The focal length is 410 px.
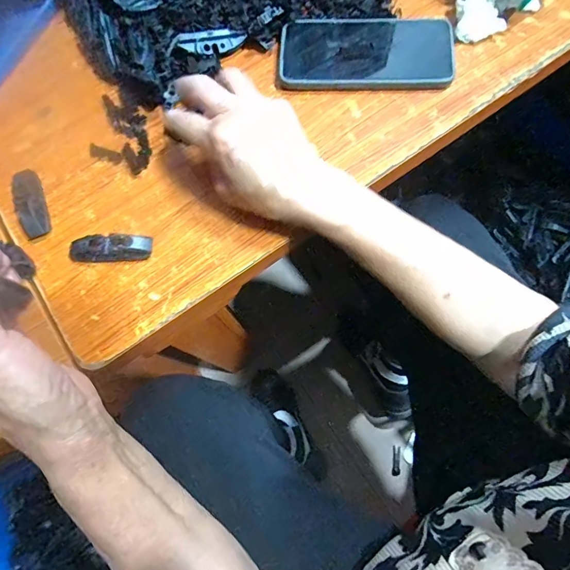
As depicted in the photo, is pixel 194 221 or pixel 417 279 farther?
pixel 194 221

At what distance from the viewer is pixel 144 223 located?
1.222 ft

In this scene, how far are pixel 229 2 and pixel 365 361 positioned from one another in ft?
2.24

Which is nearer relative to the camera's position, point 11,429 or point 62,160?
point 11,429

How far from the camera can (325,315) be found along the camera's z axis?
0.89 metres

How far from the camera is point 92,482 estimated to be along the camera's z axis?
236mm

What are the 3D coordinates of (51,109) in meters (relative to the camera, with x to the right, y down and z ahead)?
(-0.245, -0.185, 0.430)

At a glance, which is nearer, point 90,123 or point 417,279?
point 417,279

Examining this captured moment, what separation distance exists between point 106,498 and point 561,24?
55.4 cm

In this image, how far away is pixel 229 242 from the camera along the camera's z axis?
0.36 m

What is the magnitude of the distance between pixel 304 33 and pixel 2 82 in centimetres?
33.0

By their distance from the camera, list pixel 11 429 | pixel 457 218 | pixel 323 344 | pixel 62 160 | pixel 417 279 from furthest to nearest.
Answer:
pixel 323 344, pixel 457 218, pixel 62 160, pixel 417 279, pixel 11 429

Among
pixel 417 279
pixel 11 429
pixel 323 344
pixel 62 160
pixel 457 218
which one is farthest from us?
pixel 323 344

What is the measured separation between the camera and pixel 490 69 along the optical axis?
393 mm

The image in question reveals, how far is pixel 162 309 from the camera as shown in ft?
1.14

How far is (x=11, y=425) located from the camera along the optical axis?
21.3 cm

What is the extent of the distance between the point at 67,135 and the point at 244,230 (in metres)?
0.22

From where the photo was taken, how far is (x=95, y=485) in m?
0.24

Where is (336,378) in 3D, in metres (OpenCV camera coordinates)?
(0.112, 0.202, 0.885)

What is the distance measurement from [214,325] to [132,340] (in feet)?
1.42

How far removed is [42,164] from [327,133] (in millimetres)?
284

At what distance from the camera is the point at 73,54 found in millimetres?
445

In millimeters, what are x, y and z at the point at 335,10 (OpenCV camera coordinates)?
(52, -282, 421)
